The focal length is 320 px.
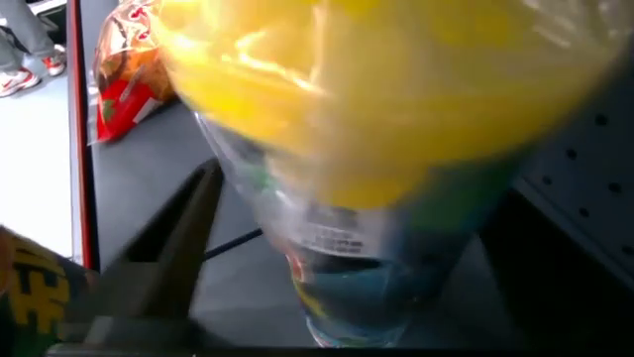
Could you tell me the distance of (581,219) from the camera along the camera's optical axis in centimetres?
18.5

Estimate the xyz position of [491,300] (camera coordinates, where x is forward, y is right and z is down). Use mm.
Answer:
(212, 116, 79)

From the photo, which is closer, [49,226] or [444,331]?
[444,331]

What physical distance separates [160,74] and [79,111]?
11.8 centimetres

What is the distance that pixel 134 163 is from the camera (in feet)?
1.011

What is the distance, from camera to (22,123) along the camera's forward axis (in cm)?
190.1

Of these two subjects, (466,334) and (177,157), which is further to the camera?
(177,157)

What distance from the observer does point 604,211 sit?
0.171 m

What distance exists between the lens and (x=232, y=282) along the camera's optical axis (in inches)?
9.25

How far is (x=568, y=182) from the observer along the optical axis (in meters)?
0.183

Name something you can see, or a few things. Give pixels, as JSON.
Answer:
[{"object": "back can", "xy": [367, 238]}]

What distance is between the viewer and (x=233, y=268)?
0.791ft

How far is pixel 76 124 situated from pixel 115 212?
0.140m

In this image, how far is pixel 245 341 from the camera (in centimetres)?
21.1

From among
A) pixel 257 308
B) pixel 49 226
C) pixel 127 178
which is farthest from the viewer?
pixel 49 226

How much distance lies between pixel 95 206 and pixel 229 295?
15.2cm

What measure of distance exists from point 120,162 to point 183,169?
65 millimetres

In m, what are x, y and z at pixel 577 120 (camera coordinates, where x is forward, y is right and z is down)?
(0.166, 0.135, -0.031)
